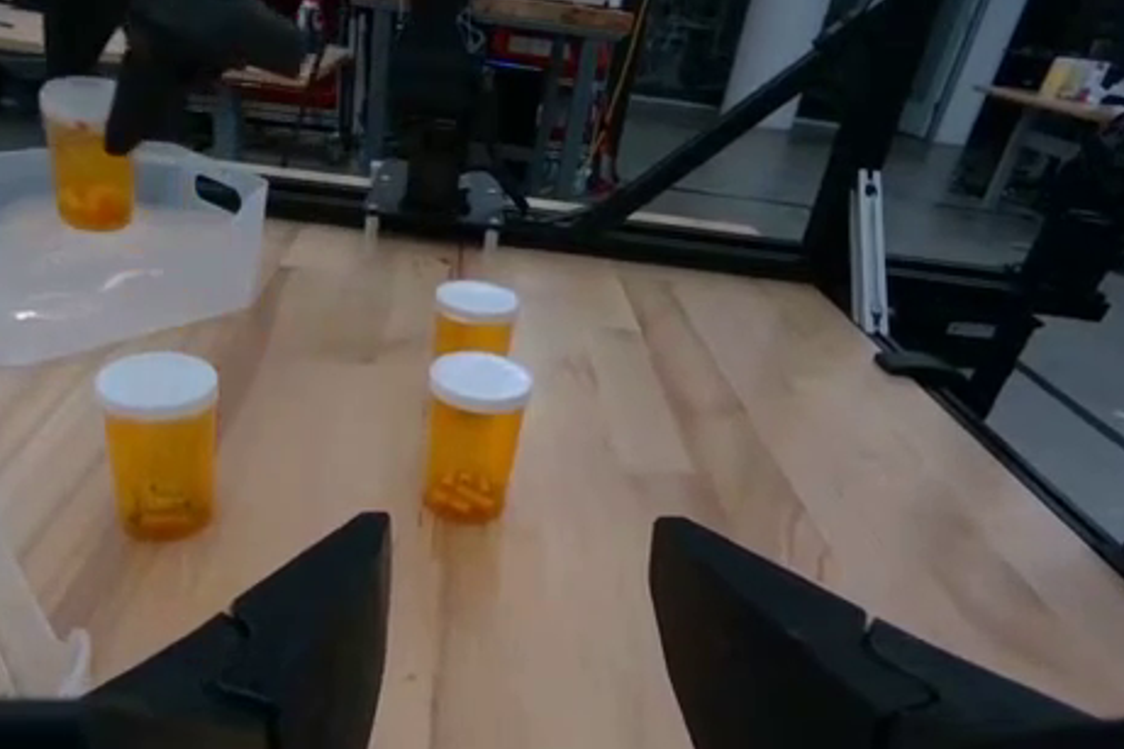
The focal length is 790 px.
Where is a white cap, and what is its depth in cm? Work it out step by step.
Pixel: (481, 381)
Edges: (430, 383), (532, 383)
Span in pixels = 532 - 430 = 102 px
True span ~ 4.3 cm
Distance from the camera = focal length * true span / span in pixels = 790 * 4.3 / 102 = 33.3 cm
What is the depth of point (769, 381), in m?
0.532
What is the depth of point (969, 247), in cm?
323.7
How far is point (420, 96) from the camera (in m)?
0.651
